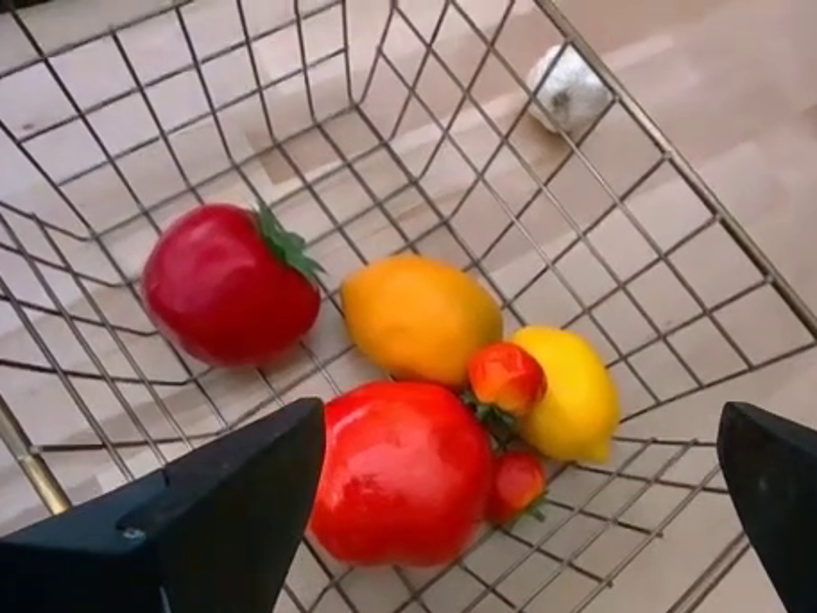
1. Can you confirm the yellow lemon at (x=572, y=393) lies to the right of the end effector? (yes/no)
Yes
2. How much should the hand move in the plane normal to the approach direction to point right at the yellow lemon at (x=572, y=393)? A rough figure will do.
Shift 4cm to the right and 6cm down.
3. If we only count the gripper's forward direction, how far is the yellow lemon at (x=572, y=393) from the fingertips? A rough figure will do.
The yellow lemon at (x=572, y=393): 13cm.
